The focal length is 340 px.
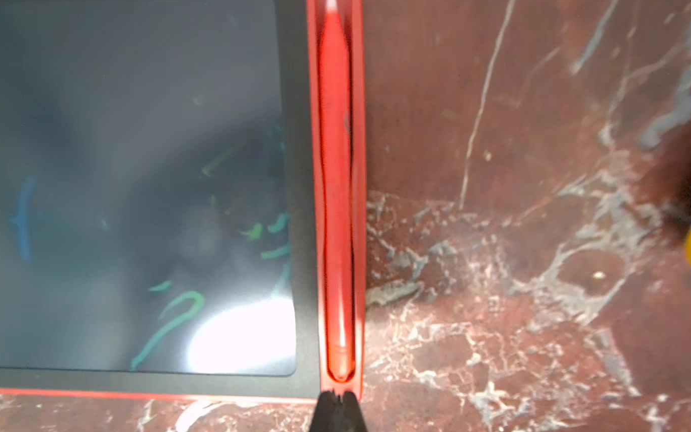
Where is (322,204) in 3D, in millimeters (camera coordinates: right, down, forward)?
(-8, -3, 109)

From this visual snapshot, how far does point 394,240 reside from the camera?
0.381 ft

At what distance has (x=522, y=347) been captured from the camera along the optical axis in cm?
12.4

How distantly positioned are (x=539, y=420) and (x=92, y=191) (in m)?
0.180

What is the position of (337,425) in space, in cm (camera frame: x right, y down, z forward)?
(-0.2, 4.6, 7.9)

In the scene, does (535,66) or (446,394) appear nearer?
(535,66)

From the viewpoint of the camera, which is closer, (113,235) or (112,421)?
(113,235)

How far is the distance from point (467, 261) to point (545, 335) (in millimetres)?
39

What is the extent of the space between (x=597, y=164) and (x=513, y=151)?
2.6 cm

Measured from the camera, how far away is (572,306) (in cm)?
12.0

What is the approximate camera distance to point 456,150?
0.108 metres

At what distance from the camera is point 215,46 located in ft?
0.327

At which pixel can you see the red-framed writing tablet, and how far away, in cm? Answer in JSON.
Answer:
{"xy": [80, 168], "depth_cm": 11.1}

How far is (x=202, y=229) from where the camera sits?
114mm

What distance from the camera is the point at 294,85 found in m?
0.102

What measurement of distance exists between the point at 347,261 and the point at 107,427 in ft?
0.418

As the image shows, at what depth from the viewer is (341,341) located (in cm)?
12.1

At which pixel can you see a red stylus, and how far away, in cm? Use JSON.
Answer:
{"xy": [335, 179], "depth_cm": 10.7}
